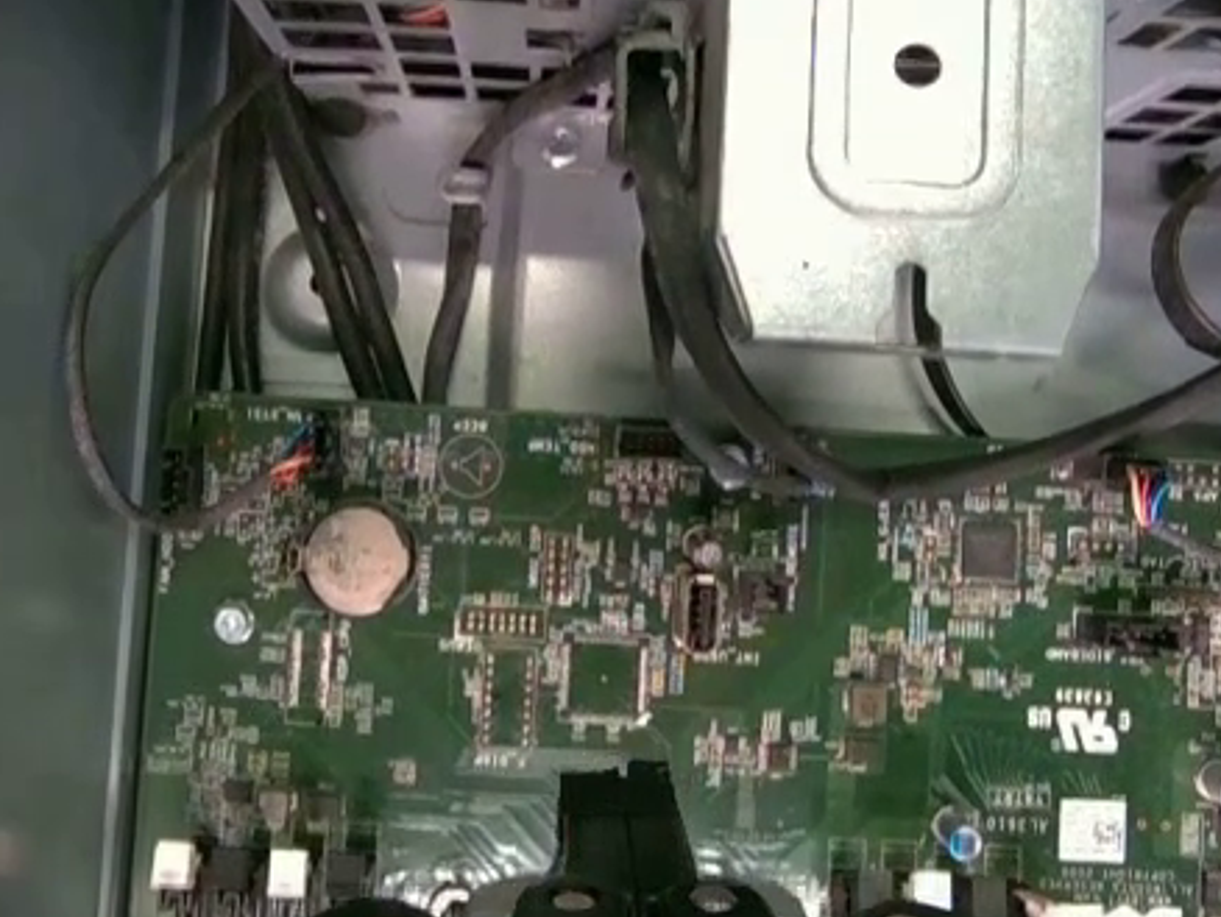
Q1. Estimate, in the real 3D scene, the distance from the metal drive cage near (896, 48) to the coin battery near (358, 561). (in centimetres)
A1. About 13.1 centimetres

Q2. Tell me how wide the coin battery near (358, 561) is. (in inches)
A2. About 0.9 inches

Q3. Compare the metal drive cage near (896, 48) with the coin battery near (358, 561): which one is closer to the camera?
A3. The metal drive cage

